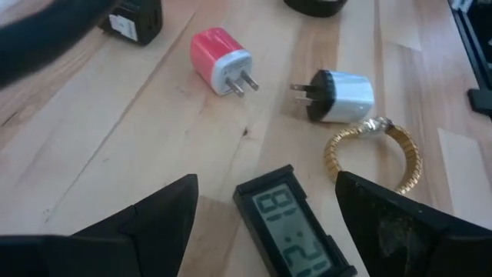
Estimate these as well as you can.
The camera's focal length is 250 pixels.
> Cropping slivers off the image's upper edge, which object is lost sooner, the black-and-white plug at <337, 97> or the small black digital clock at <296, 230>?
The black-and-white plug.
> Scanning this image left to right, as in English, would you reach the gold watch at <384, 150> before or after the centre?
After.
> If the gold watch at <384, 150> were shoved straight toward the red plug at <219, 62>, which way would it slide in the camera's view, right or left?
Left.
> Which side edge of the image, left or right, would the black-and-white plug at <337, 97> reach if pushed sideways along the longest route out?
Left.
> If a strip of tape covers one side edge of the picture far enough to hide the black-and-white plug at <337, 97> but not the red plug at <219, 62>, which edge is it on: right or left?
Right.
